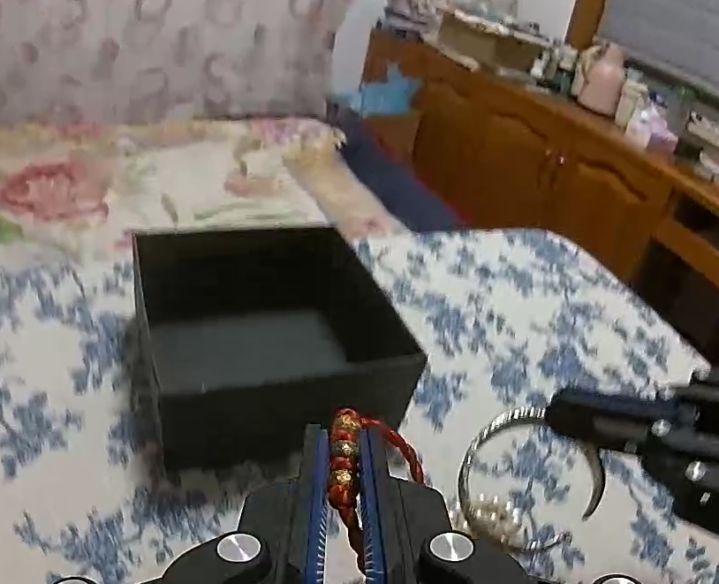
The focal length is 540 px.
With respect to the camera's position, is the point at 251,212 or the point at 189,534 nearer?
the point at 189,534

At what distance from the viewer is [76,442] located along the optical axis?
236 millimetres

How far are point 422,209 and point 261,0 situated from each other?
128.8cm

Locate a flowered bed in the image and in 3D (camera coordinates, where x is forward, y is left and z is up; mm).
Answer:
(98,192), at (1010, 532, 207)

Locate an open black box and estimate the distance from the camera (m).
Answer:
[257, 337], 0.329 m

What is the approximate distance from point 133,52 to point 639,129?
5.805 feet

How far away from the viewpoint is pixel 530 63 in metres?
1.78

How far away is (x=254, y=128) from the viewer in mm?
1436

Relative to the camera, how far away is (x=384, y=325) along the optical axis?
0.29 meters

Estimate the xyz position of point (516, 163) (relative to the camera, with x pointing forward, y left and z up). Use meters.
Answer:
(1.668, -0.505, 0.413)

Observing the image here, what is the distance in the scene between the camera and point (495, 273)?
0.46 meters

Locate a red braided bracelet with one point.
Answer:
[345, 457]

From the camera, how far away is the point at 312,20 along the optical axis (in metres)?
2.04

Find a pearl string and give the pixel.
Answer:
(491, 514)

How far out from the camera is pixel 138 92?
6.211 feet

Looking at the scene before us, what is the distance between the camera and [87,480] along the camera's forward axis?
221 mm

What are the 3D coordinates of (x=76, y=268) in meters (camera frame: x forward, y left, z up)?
(0.342, 0.197, 0.018)

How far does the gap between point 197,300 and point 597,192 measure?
1373 mm

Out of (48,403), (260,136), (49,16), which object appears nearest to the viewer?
(48,403)

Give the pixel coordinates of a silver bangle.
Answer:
(491,439)

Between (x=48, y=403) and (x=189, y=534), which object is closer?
(x=189, y=534)

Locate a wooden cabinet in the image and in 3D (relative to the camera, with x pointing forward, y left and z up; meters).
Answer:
(566,165), at (1.503, -0.615, 0.376)

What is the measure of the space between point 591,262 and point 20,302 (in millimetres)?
512
